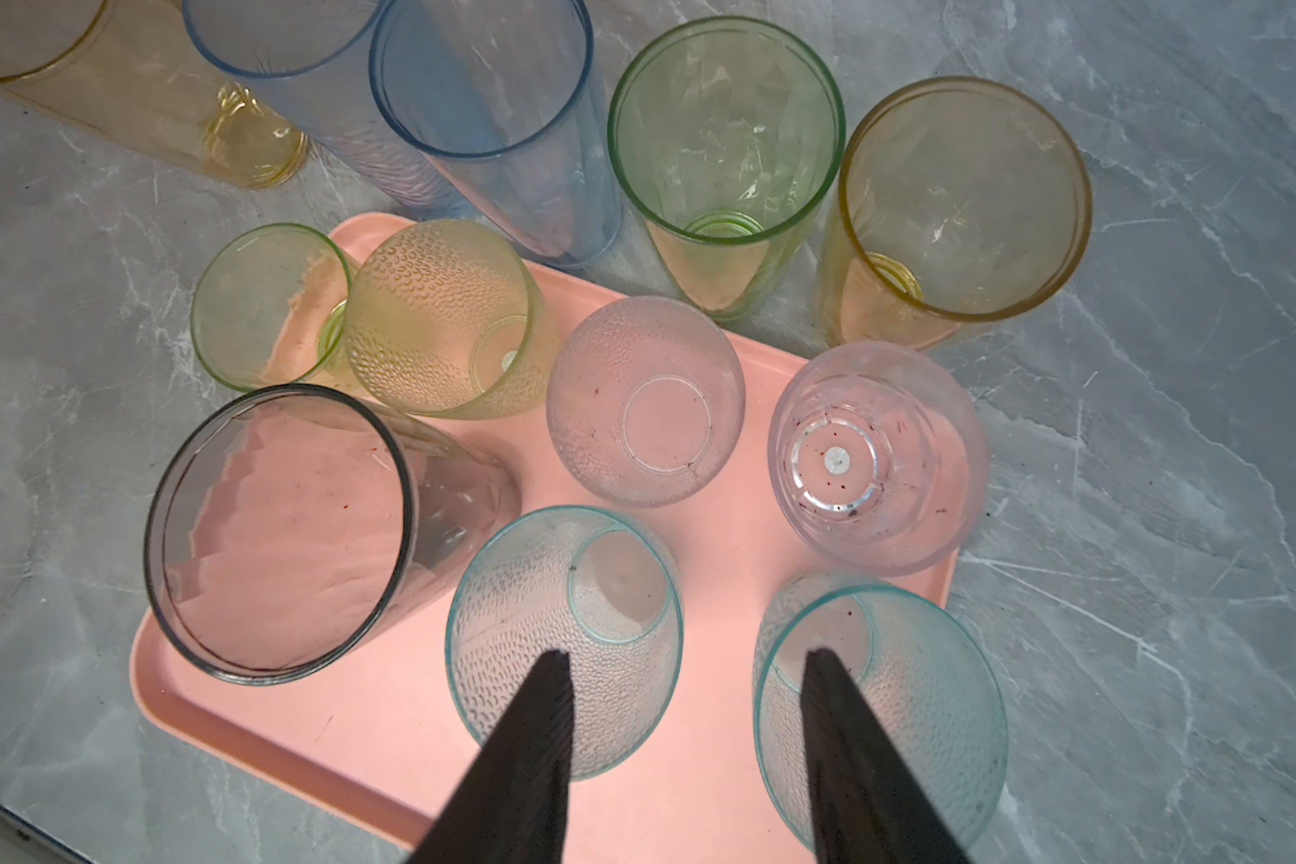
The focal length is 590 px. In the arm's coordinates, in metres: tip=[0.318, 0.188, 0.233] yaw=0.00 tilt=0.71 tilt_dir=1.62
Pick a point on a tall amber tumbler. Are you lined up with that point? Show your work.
Tall amber tumbler: pixel (47, 16)
Spot straight below the gripper: (719, 563)
Offset right in the picture ≈ -0.299 m
Offset up in the picture ≈ 0.220 m
Picture right, in the arm's axes = (cos(yaw), sin(yaw)) = (cos(0.00), sin(0.00)) = (1.000, 0.000)
Picture up, in the arm's axes = (-sin(yaw), cos(yaw)) = (0.000, 1.000)
Move = offset right × picture right + offset up × picture up = -0.299 × (1.000, 0.000) + 0.220 × (0.000, 1.000) = (-0.299, 0.220) m
New position = tip + move = (0.318, 0.188) + (-0.299, 0.220) = (0.019, 0.408) m
Length of the move = √((-0.299)² + 0.220²) = 0.371 m
Lined up (within 0.02 m)? 0.371 ≥ 0.02, so no
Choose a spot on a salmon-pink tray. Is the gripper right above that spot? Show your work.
Salmon-pink tray: pixel (360, 738)
Spot straight below the gripper: (719, 563)
Offset right in the picture ≈ -0.181 m
Offset up in the picture ≈ -0.081 m
Picture right, in the arm's axes = (cos(yaw), sin(yaw)) = (cos(0.00), sin(0.00)) = (1.000, 0.000)
Picture up, in the arm's axes = (-sin(yaw), cos(yaw)) = (0.000, 1.000)
Move = offset right × picture right + offset up × picture up = -0.181 × (1.000, 0.000) + (-0.081) × (0.000, 1.000) = (-0.181, -0.081) m
New position = tip + move = (0.318, 0.188) + (-0.181, -0.081) = (0.137, 0.107) m
Length of the move = √((-0.181)² + (-0.081)²) = 0.198 m
Lined up (within 0.02 m)? 0.198 ≥ 0.02, so no
